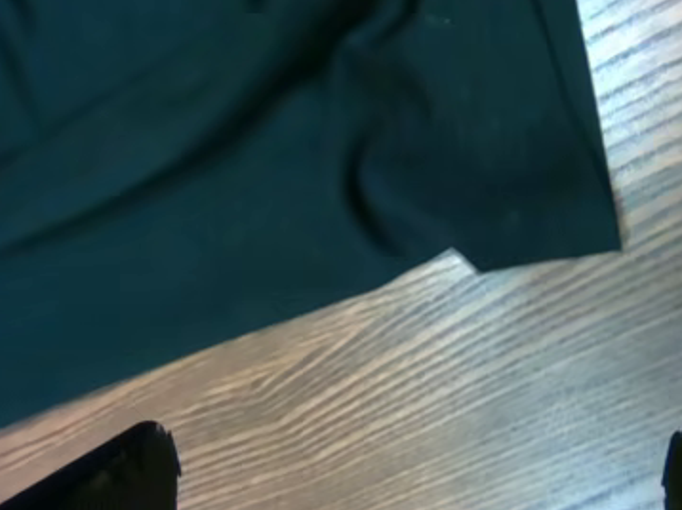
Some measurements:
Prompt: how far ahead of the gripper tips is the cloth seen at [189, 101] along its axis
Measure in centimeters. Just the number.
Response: 17.6

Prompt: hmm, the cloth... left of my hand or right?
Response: left

